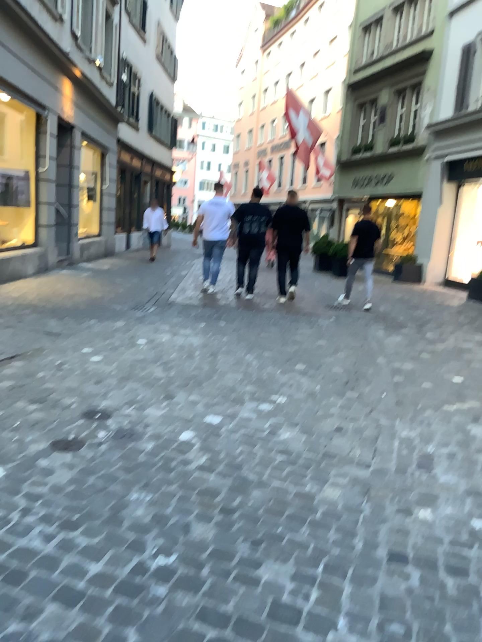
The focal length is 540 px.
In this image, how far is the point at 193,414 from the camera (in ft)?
11.1

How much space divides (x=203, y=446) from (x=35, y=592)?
4.28 ft

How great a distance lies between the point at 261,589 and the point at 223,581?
0.42ft

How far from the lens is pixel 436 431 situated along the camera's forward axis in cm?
342

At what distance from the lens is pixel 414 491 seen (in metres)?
2.61

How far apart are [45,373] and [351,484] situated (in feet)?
7.82

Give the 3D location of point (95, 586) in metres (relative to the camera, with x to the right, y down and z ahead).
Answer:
(-0.47, 0.88, 1.73)

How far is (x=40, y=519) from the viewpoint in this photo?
2.08 m

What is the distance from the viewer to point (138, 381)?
3924mm

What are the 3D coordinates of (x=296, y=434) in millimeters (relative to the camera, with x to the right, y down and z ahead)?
(338, 721, 3221)

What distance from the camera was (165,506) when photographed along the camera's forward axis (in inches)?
89.1

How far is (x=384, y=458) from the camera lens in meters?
2.96

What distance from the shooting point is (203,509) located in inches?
89.6

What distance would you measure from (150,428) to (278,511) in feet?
3.36

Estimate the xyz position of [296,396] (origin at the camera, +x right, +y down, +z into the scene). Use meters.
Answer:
(0.41, 0.61, 3.95)

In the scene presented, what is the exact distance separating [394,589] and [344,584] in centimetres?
18

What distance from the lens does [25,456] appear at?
8.46 feet
